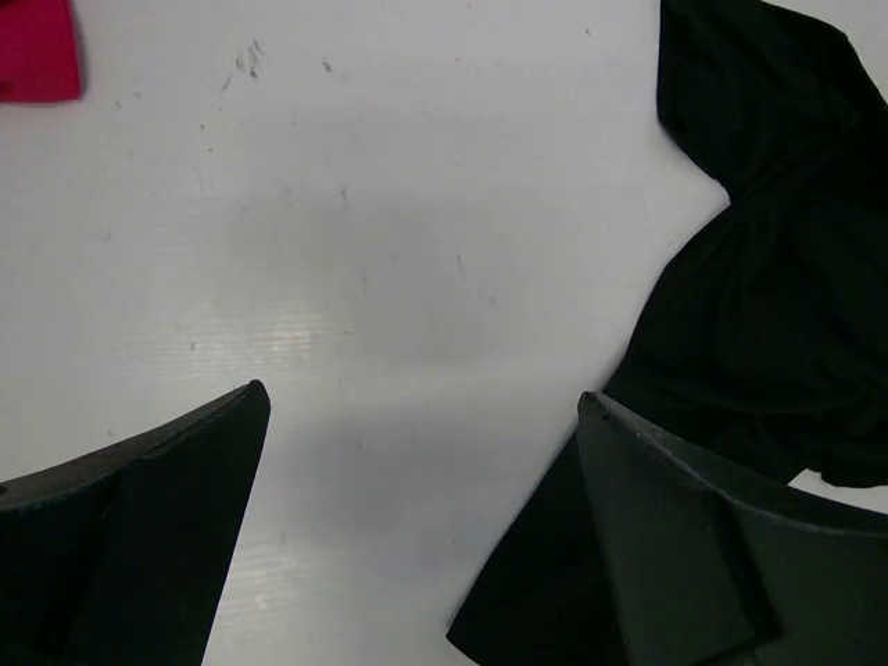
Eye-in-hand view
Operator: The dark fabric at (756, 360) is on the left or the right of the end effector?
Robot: right
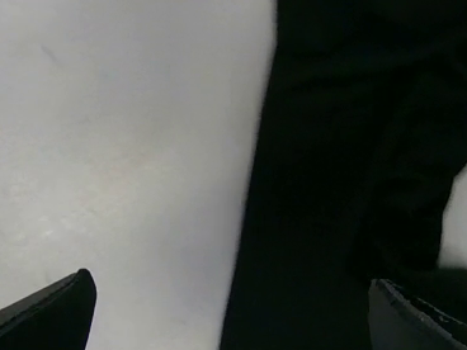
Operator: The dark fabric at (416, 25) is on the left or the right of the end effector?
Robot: right
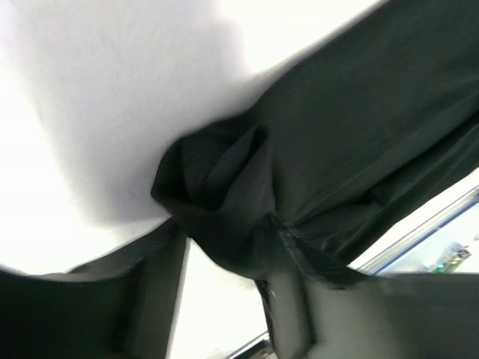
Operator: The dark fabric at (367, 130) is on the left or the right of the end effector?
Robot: right
